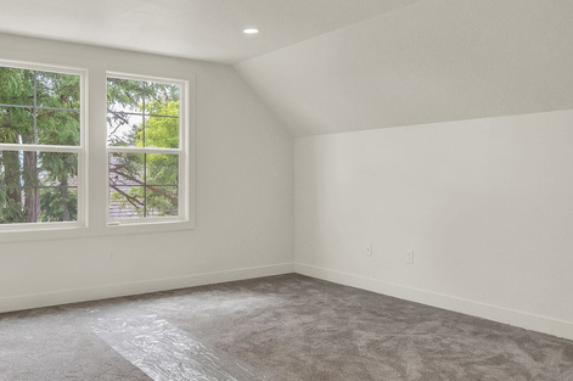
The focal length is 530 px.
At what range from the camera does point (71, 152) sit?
483 centimetres

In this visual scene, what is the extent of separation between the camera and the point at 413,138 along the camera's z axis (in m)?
5.16

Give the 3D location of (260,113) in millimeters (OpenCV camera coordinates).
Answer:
(-333, -906, 6173)

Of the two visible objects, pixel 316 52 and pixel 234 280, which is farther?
pixel 234 280

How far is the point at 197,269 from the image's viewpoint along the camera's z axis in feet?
18.6

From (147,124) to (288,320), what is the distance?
249 cm

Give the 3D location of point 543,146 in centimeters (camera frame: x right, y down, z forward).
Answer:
(192, -34, 426)

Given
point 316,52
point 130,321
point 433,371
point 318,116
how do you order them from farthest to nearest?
point 318,116 → point 316,52 → point 130,321 → point 433,371

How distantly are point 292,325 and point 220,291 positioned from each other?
4.48 feet

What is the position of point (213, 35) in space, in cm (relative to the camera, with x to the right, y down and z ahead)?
(-67, -137, 459)

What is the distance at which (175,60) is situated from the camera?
5431 millimetres

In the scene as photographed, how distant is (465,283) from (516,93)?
5.37 feet

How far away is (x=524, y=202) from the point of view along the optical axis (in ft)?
14.4

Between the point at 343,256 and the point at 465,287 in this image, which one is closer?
the point at 465,287

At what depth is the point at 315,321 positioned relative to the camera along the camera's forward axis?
4339 mm

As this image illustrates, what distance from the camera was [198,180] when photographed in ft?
18.6

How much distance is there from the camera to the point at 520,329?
4.31 meters

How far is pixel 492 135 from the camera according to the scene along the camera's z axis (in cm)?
457

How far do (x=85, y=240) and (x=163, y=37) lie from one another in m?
2.03

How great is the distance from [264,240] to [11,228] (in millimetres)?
2805

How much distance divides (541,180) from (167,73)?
11.6 ft

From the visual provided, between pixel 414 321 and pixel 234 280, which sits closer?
pixel 414 321

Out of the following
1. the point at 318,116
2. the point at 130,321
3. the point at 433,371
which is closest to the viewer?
the point at 433,371
